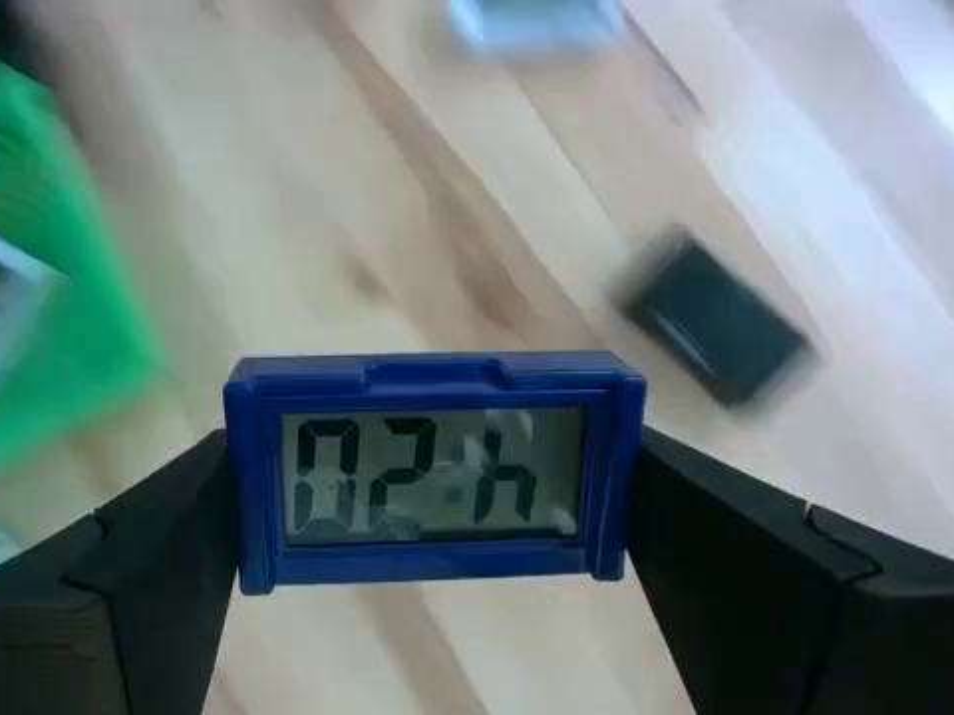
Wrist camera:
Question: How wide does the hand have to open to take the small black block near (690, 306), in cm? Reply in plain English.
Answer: Side to side, the width of the small black block near (690, 306) is about 3.4 centimeters.

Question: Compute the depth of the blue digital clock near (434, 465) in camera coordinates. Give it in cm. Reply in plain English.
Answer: The estimated depth of the blue digital clock near (434, 465) from the camera is 9.6 centimeters.

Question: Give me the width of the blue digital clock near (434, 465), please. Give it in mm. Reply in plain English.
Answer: In reality, the blue digital clock near (434, 465) is 34 millimeters wide.

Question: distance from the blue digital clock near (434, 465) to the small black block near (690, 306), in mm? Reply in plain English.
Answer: As the crow flies, the blue digital clock near (434, 465) to the small black block near (690, 306) is 164 millimeters.

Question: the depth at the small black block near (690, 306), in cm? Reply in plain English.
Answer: Seen from the camera, the small black block near (690, 306) lies at a depth of 22.3 centimeters.

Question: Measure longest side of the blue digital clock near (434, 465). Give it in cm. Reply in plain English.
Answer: Judging from the image, the blue digital clock near (434, 465) is about 5.8 centimeters long.

